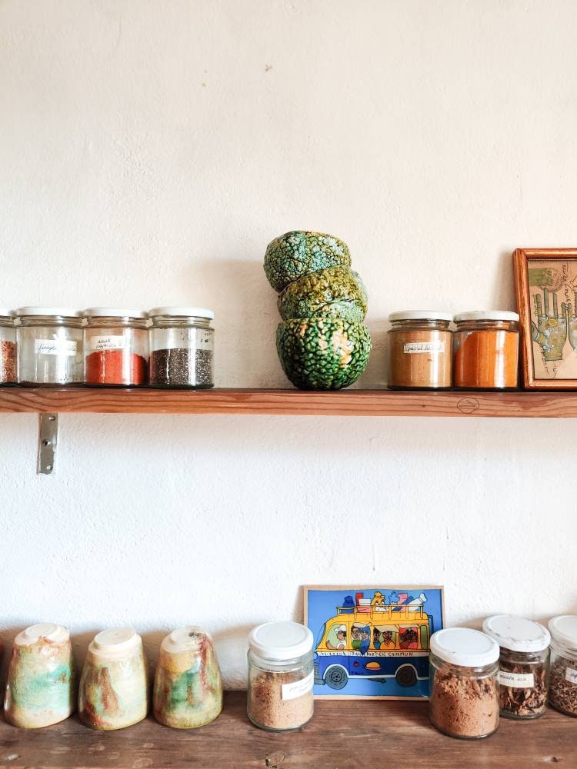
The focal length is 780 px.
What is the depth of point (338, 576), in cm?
86.0
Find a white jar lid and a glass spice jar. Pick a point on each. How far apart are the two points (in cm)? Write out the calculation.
White jar lid: pixel (517, 633), depth: about 80.9 cm
Glass spice jar: pixel (280, 676), depth: about 78.0 cm
Gap across the image: about 24.8 cm
Depth gap = 80.9 - 78.0 = 2.9 cm
Straight-line distance = sqrt(gap across the image^2 + depth gap^2) = sqrt(24.8^2 + 2.9^2) = 25.0 cm
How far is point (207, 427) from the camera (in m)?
0.851
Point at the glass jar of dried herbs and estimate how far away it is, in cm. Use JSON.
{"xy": [521, 664], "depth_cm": 80.0}
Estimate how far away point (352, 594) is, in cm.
85.3
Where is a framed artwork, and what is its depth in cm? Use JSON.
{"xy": [372, 639], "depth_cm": 84.6}
